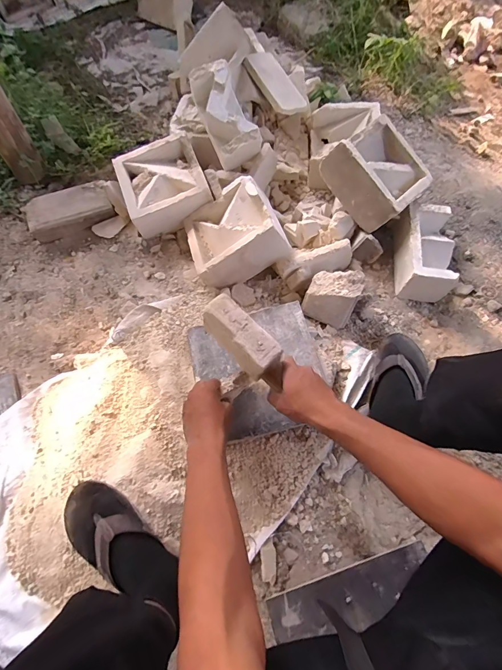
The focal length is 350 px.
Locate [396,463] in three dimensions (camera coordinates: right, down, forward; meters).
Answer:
(0.164, 0.145, 0.401)

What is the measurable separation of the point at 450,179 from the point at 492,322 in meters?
0.423

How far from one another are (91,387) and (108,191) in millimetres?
494

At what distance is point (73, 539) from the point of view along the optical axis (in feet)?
1.910

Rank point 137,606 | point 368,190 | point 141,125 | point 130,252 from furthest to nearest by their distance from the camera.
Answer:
point 141,125 → point 130,252 → point 368,190 → point 137,606

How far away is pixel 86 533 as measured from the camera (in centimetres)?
56.1

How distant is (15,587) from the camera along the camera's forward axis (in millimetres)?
598

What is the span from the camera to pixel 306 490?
2.184 ft

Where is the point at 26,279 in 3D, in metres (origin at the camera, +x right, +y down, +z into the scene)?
(-0.556, -0.138, 0.879)

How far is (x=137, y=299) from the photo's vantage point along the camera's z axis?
2.701 feet

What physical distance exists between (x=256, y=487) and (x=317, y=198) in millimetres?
751

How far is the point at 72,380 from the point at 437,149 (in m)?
1.134

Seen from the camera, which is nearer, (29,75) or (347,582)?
(347,582)

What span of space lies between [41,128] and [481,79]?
1.708 meters

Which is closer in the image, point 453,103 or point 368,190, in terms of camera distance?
point 368,190

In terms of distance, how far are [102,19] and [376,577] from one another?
6.270 feet

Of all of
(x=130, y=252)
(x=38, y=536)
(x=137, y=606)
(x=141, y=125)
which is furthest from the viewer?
(x=141, y=125)

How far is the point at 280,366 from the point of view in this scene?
1.899 ft

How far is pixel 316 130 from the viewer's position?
1011 mm

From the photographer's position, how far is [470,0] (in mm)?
1607

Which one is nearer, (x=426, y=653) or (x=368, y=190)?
(x=426, y=653)

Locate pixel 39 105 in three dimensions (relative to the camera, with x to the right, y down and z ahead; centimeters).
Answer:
(-57.9, -62.6, 97.0)

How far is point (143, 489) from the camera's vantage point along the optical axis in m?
0.607
